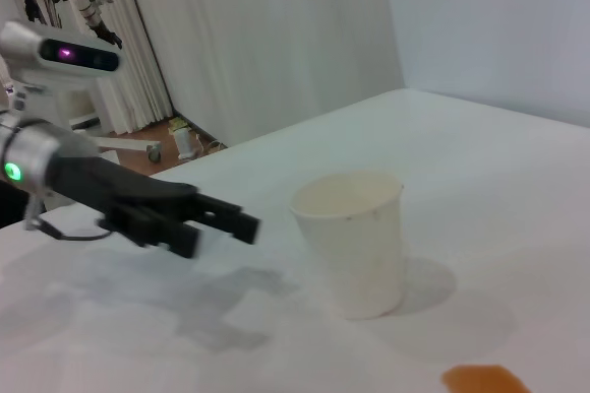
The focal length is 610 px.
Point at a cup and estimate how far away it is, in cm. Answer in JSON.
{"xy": [351, 241], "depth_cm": 37.7}
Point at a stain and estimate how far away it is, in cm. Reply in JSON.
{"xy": [471, 383], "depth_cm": 33.6}
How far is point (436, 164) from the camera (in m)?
0.626
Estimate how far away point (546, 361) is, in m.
0.339
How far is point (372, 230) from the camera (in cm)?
37.6
